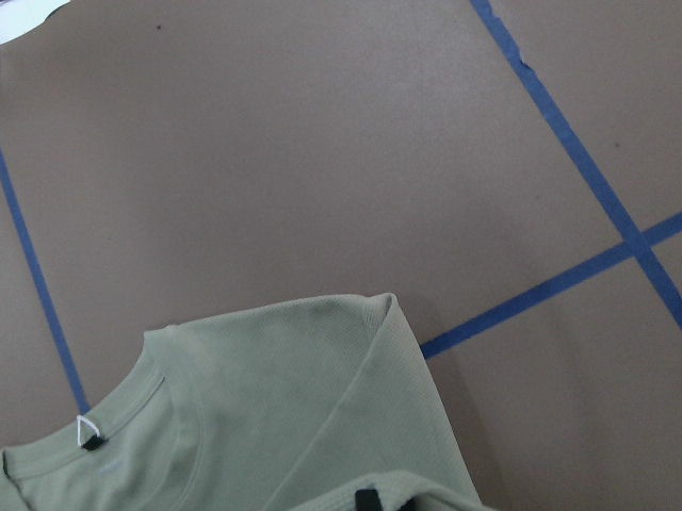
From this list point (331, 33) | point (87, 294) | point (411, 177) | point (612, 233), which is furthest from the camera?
point (87, 294)

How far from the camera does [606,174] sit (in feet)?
0.979

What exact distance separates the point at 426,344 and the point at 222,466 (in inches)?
6.53

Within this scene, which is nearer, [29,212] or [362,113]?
[362,113]

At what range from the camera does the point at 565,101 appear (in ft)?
1.016

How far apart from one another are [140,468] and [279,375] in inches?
5.09

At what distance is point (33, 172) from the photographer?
0.422 metres

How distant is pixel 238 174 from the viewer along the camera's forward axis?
368mm

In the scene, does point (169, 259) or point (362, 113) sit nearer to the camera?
point (362, 113)

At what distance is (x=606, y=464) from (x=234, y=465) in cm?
23.4

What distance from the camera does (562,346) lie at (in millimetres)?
294

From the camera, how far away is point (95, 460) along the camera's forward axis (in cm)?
37.0

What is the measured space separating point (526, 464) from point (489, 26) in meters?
0.280

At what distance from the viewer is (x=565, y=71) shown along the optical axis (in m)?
0.312

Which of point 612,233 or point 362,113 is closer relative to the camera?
point 612,233

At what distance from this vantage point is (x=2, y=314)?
412 millimetres

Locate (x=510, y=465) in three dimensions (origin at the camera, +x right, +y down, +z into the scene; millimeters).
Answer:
(100, 126, 293)

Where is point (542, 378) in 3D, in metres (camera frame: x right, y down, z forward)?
(0.120, 0.075, 0.295)

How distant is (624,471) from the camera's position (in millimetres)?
278

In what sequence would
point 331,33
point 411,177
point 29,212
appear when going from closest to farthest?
point 411,177, point 331,33, point 29,212

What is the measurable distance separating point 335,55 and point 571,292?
0.747ft

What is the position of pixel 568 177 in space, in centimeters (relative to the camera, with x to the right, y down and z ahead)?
(14.0, -4.7, 30.4)

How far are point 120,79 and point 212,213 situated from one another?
14.8 cm
